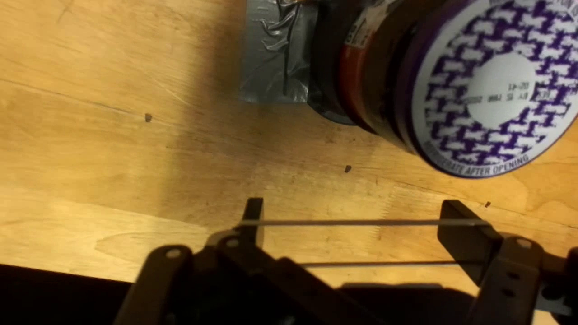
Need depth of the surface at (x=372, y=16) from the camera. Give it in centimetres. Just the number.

14.7

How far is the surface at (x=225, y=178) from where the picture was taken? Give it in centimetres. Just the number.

25.7

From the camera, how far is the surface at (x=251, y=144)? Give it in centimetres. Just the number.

24.9

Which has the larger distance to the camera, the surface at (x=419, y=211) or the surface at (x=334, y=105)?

surface at (x=419, y=211)

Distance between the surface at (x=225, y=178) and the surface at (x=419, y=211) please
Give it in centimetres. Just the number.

17.0

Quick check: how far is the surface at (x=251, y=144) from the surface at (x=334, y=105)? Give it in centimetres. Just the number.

6.8

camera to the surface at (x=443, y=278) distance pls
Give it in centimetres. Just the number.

32.4

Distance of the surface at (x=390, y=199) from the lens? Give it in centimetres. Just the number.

28.2

